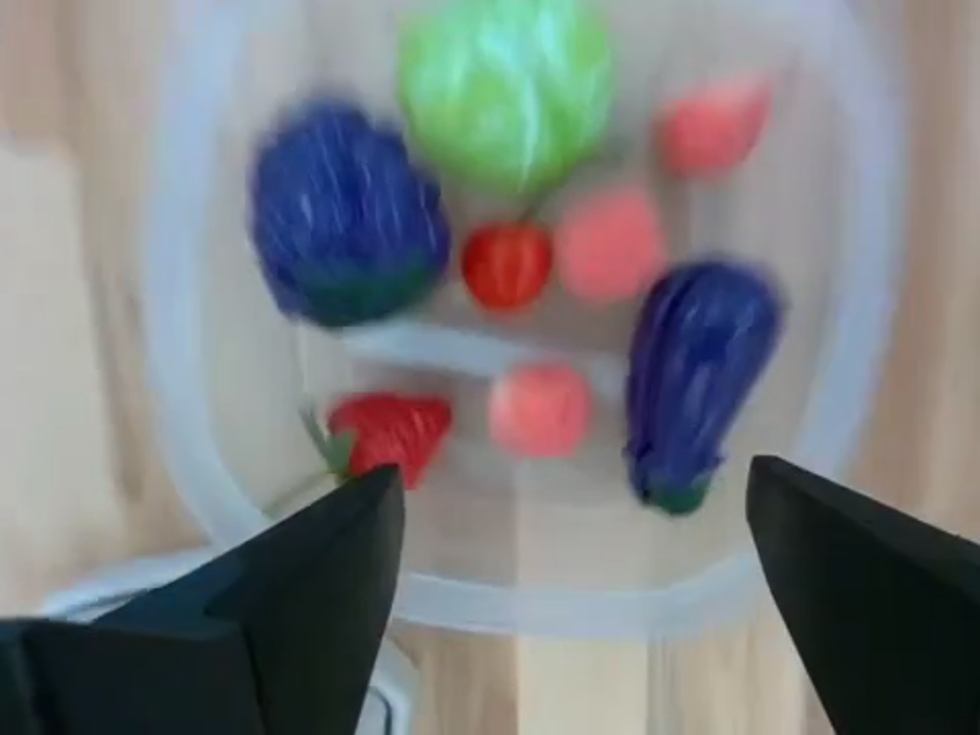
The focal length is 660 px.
If the gripper and the strawberry at (388, 431) were listed in the camera's left-to-right order, would the strawberry at (388, 431) come last? no
In the camera image, is it false that the purple eggplant isn't on the strawberry at (388, 431)'s left? no
To check whether a tray fits between them, you run a ruler from the green cabbage toward the purple eggplant. Which way in the picture does it point, right or left? right
